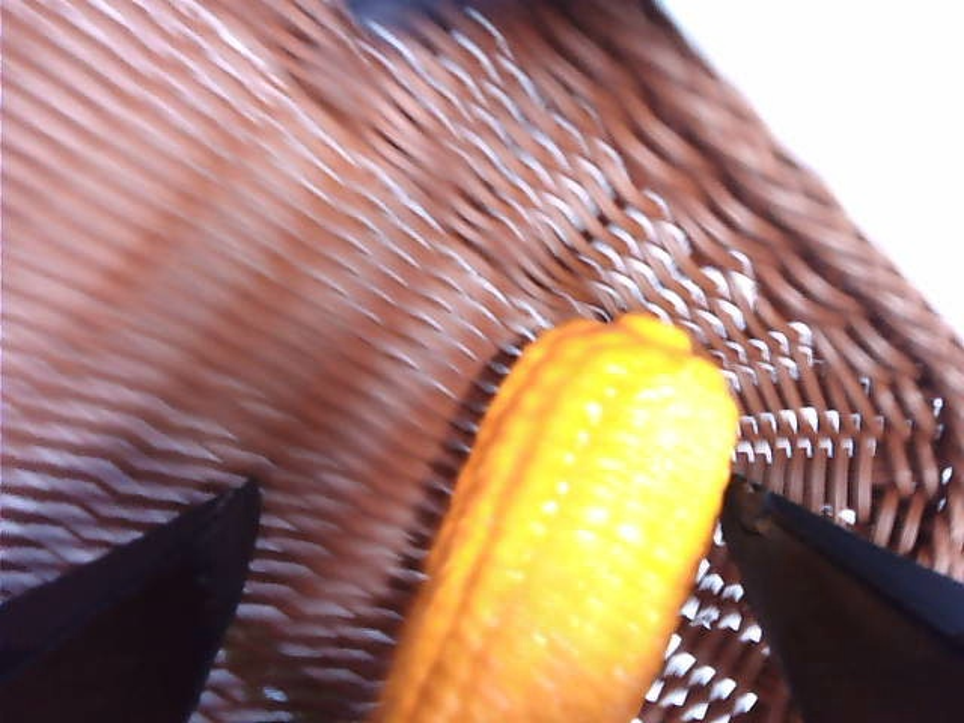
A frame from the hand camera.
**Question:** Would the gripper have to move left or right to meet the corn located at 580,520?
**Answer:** From what I can see, right.

